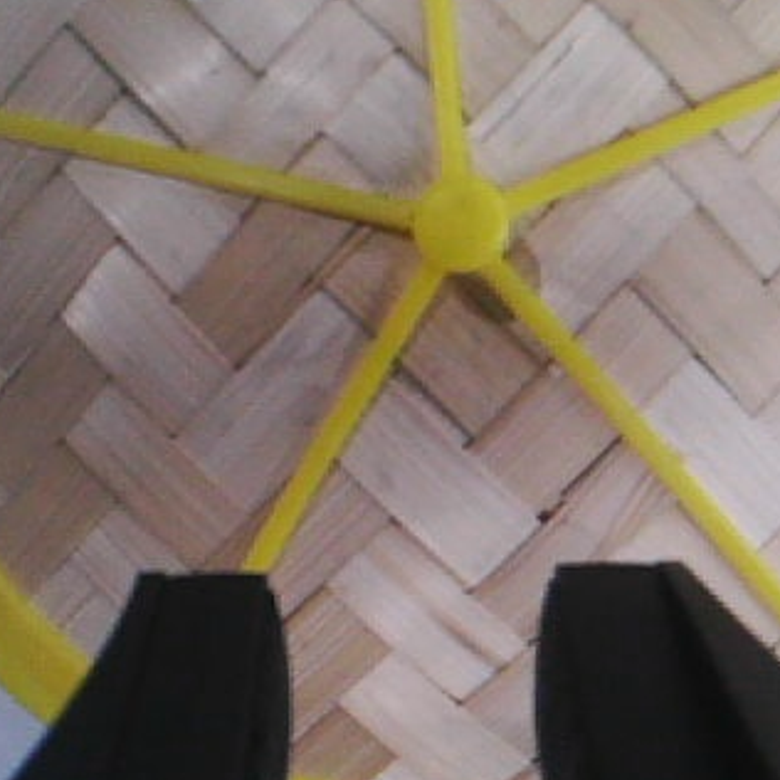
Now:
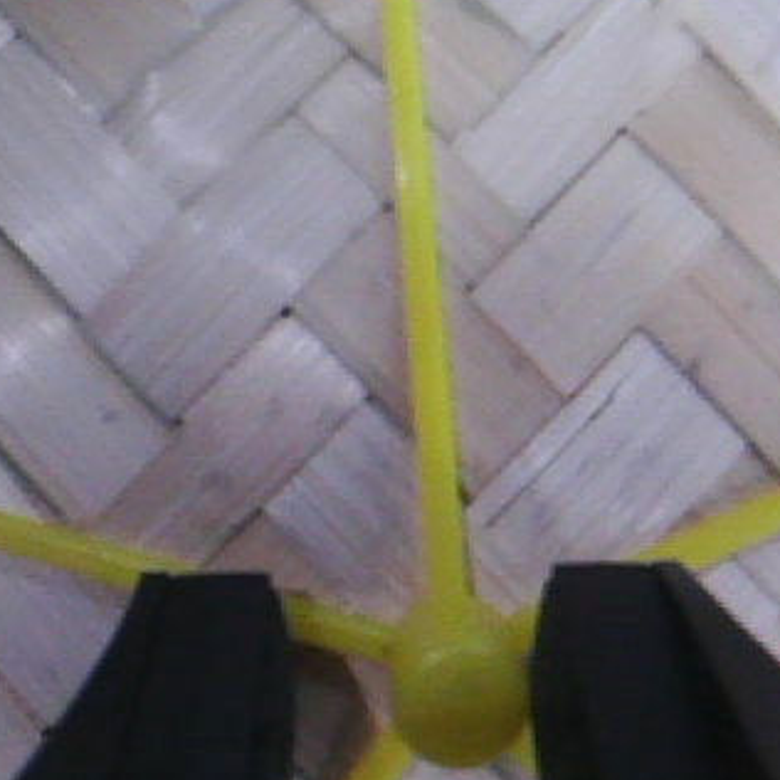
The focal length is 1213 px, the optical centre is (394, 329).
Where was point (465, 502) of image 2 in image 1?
[466, 122]
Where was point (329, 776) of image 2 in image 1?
[373, 319]
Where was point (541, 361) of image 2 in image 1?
[519, 23]
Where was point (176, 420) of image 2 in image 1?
[261, 72]
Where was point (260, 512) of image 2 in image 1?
[321, 133]
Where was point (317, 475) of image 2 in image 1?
[360, 106]
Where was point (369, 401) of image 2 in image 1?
[396, 53]
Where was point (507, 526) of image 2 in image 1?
[496, 139]
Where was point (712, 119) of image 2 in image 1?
out of view
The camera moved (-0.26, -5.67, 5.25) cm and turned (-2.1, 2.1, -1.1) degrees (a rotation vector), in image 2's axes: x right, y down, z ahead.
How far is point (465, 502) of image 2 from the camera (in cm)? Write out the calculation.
In image 1: (466, 122)
Lens distortion: small
Corrected for the turn = (466, 122) rotated by (2.1, -2.1, 1.1) degrees = (426, 77)
Disparity in y = 77 - 502 = -425 px
Pixels from centre = 77 - 329 = -252 px
Depth = (focal length * move down - pixels from centre * move ahead) / disparity = (1213 * (-5.67) - (-252) * 5.25) / (-425) = (-6877.71 - (-1323)) / (-425) = -5554.71 / (-425) = 13.1 cm
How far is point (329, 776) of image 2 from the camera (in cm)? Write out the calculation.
In image 1: (373, 319)
Lens distortion: small
Corrected for the turn = (373, 319) rotated by (2.1, -2.1, 1.1) degrees = (329, 274)
Disparity in y = 274 - 776 = -502 px
Pixels from centre = 274 - 329 = -55 px
Depth = (focal length * move down - pixels from centre * move ahead) / disparity = (1213 * (-5.67) - (-55) * 5.25) / (-502) = (-6877.71 - (-288.75)) / (-502) = -6588.96 / (-502) = 13.1 cm
